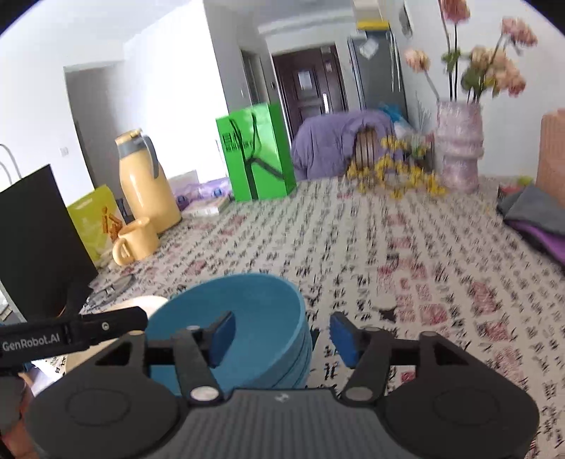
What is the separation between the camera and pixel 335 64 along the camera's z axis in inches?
152.45

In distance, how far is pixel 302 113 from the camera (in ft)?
15.03

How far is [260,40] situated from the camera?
11.814 ft

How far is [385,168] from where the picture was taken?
62.2cm

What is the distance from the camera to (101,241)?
650 millimetres

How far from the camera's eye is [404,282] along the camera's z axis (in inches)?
13.92

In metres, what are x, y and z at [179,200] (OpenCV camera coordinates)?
(-0.364, -0.192, 0.855)

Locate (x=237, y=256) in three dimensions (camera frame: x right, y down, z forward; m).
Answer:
(-0.091, 0.003, 0.518)

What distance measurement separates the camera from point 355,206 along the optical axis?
60.6 cm

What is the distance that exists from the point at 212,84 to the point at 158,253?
279.0cm

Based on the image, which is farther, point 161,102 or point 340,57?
point 340,57

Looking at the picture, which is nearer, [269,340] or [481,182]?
[269,340]

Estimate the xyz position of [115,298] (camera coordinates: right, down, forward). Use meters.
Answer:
(-0.360, 0.093, 0.474)

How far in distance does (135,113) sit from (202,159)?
4.364 ft

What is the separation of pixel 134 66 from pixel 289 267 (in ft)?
12.82

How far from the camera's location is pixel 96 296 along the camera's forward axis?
49.8 cm

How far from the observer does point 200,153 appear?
3028 mm

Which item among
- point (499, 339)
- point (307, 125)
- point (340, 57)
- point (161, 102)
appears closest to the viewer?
point (499, 339)

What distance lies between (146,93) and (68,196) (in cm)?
171.7

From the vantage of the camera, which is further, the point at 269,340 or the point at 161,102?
the point at 161,102

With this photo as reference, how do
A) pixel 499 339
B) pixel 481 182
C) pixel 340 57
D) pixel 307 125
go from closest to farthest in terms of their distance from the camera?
pixel 499 339 < pixel 481 182 < pixel 307 125 < pixel 340 57

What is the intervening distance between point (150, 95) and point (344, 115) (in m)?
2.91

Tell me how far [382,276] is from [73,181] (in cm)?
318.2
